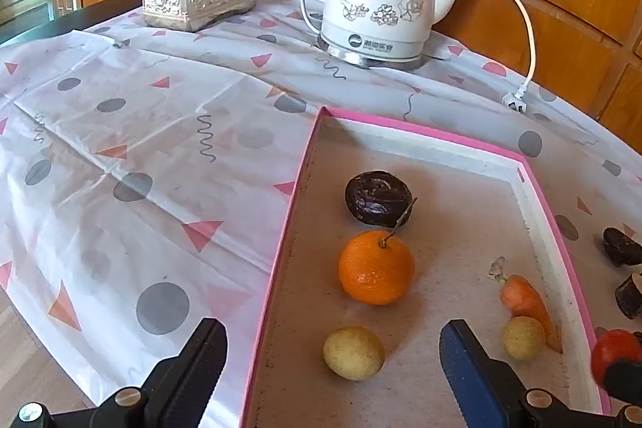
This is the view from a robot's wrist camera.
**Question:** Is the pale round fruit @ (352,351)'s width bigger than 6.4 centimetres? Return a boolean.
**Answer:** False

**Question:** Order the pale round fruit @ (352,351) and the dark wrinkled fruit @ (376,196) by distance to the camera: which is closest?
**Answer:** The pale round fruit.

